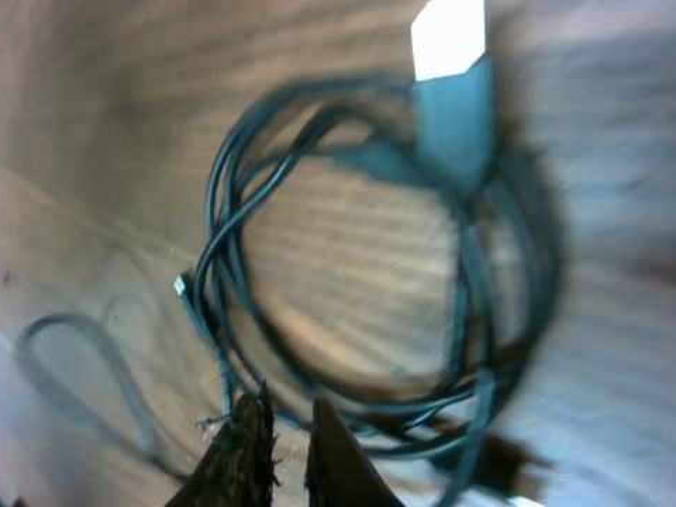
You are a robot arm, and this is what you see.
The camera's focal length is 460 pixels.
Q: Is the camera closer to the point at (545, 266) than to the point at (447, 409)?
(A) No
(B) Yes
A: B
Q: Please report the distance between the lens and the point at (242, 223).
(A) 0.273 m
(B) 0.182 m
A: B
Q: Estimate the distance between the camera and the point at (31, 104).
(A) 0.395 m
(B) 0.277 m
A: B
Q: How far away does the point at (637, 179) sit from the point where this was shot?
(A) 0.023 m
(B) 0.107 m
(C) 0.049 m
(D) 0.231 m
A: B
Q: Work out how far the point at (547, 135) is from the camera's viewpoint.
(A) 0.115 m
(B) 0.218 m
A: A
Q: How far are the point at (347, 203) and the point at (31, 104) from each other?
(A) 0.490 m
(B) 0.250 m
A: B
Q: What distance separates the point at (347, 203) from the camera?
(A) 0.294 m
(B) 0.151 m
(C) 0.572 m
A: B
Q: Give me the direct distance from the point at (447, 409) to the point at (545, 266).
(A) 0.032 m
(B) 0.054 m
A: B
